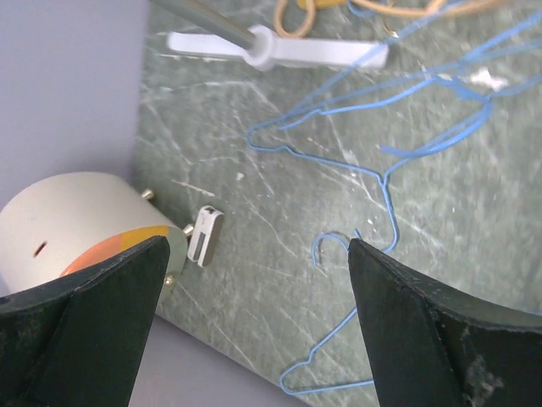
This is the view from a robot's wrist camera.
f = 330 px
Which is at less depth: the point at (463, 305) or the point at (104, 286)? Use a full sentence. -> Of the point at (463, 305) and the point at (104, 286), the one in front from the camera's view is the point at (463, 305).
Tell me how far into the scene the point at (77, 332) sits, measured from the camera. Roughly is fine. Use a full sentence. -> The depth of the point at (77, 332) is 84 millimetres.
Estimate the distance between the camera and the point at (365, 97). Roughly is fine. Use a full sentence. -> Seen from the camera, the point at (365, 97) lies at a depth of 439 millimetres.
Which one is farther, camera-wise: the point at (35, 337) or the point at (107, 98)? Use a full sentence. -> Ranking the point at (35, 337) and the point at (107, 98) by depth, the farther comes out as the point at (107, 98).
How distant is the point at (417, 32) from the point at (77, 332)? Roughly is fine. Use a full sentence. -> A string stretched from the point at (77, 332) to the point at (417, 32) would measure 461 millimetres.
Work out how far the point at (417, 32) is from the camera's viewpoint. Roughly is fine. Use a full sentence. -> The point at (417, 32) lies at roughly 401 millimetres from the camera.
